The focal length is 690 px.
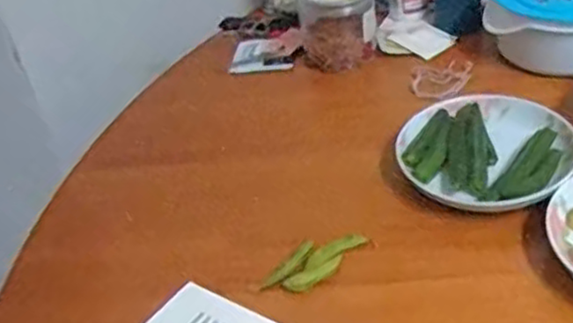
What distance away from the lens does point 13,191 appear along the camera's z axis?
1091 millimetres

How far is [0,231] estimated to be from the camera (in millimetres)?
1105

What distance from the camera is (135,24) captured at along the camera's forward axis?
0.97 m

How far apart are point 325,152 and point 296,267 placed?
0.544ft

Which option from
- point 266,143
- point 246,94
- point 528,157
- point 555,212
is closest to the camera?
point 555,212

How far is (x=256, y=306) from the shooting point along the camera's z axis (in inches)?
20.64

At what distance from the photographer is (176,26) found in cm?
101.7

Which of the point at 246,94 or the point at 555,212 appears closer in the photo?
the point at 555,212

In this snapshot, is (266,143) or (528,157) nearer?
(528,157)

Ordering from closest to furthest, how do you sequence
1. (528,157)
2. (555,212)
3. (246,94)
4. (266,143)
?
(555,212), (528,157), (266,143), (246,94)

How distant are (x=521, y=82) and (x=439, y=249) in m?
0.27

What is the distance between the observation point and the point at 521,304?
0.48 metres

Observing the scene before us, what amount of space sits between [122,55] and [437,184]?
1.883 feet

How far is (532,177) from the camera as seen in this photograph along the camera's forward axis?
21.81 inches

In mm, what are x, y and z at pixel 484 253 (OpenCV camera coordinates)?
(151, 69, 523)

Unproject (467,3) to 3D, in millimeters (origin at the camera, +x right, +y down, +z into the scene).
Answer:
(225, -196, 824)

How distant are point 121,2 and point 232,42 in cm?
18.3

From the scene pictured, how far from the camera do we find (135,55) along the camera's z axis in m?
1.01

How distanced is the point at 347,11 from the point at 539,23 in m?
0.21

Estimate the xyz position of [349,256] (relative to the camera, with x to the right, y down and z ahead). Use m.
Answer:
(0.050, 0.072, 0.543)

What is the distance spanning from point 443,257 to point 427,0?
1.399 ft

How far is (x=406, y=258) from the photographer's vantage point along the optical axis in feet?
1.76
